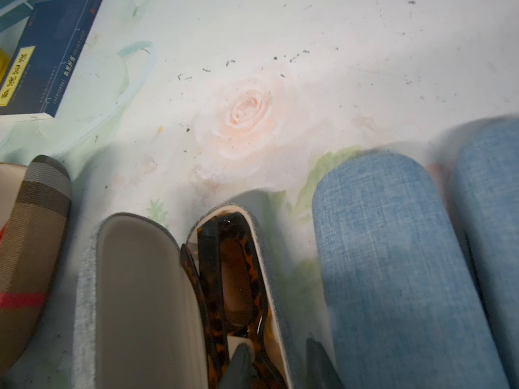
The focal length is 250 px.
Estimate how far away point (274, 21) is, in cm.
22.6
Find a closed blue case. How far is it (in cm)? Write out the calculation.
Position in the image: (455, 269)
Opposite edges: (331, 326), (472, 278)
Apparent size = sqrt((472 - 331)^2 + (326 - 278)^2) = 149 px
Physical size: about 6.1 cm
Distance = focal length * physical size / apparent size = 250 * 6.1 / 149 = 10.2 cm
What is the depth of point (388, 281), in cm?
10.7
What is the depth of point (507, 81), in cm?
14.9
